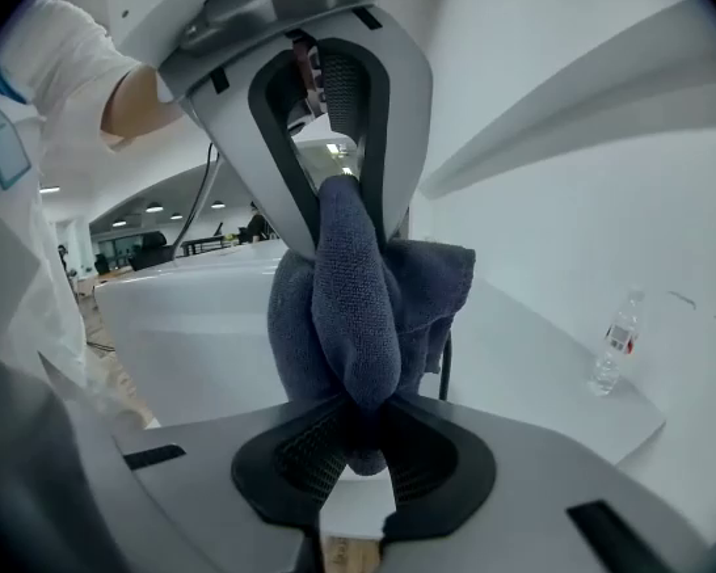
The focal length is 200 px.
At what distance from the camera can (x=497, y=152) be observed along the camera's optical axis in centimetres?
77.5

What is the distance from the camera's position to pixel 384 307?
3.22 inches

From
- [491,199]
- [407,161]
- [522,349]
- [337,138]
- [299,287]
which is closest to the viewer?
[407,161]

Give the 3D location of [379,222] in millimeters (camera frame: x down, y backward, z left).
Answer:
(-24, -72, -8)

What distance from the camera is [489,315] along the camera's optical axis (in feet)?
1.936

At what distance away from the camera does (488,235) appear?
3.112ft

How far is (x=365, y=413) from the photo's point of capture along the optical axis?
88 millimetres

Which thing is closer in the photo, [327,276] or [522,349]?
[327,276]

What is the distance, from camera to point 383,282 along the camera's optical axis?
0.273 ft

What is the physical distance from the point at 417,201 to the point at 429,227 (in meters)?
0.344

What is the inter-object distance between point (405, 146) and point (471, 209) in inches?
54.23

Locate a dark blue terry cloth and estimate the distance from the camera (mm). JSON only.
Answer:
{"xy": [356, 296], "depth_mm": 79}

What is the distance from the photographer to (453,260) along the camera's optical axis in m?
0.093

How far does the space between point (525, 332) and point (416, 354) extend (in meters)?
0.584

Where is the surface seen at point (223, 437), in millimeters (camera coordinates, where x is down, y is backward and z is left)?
(47, -47, 44)

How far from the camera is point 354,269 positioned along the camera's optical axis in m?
0.082

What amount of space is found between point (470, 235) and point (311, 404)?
1.395 metres

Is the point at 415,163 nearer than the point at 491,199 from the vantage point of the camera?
Yes
